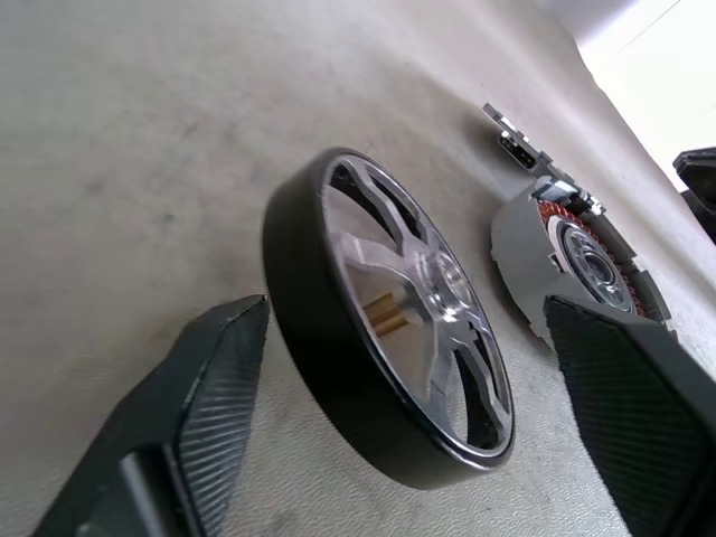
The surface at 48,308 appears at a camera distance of 80 mm.
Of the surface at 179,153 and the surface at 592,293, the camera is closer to the surface at 179,153.
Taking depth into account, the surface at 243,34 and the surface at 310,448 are 151 mm apart.
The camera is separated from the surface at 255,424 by 92 mm.
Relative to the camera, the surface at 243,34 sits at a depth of 166 mm.
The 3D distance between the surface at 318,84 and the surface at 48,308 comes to 136 mm.
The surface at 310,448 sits 97 mm from the camera.
